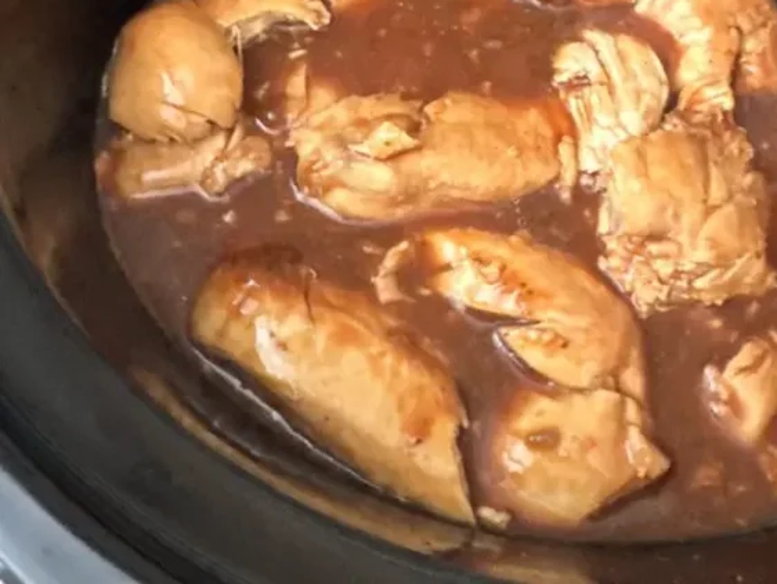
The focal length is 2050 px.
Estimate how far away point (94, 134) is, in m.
0.644
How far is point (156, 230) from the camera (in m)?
0.625
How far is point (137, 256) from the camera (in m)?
0.619
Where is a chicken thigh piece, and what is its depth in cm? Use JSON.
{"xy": [340, 374], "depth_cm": 58.3}
